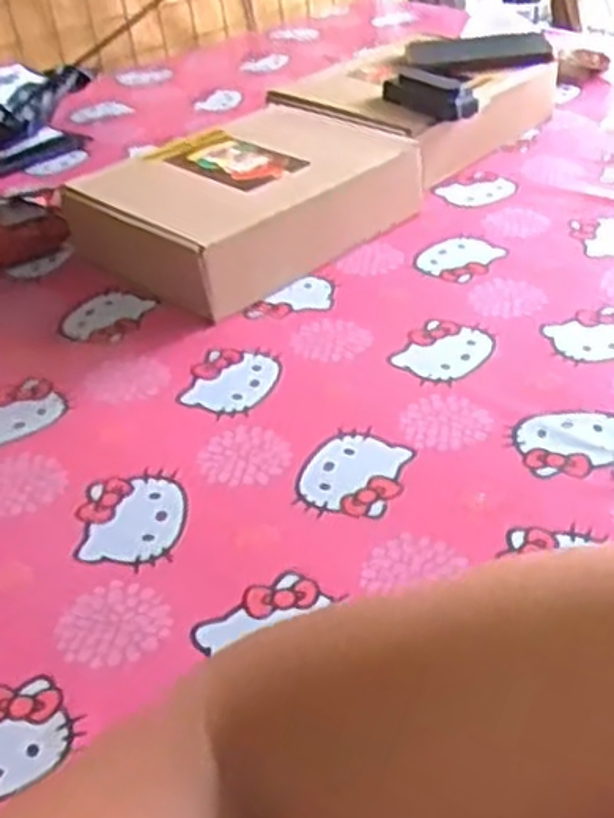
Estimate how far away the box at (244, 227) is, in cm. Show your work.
Endpoints: (100, 268), (417, 147)
Real size: about 31.9 cm
Size in the image = sqrt((417 - 100)^2 + (268 - 147)^2) = 339 px
Focal length: about 1000 px
Distance from the camera = focal length * real size / size in the image = 1000 * 31.9 / 339 = 94.1 cm
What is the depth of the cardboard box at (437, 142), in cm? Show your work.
Endpoints: (268, 94), (533, 131)
Real size: about 29.8 cm
Size in the image = sqrt((533 - 268)^2 + (131 - 94)^2) = 268 px
Distance from the camera = focal length * real size / size in the image = 1000 * 29.8 / 268 = 111.2 cm
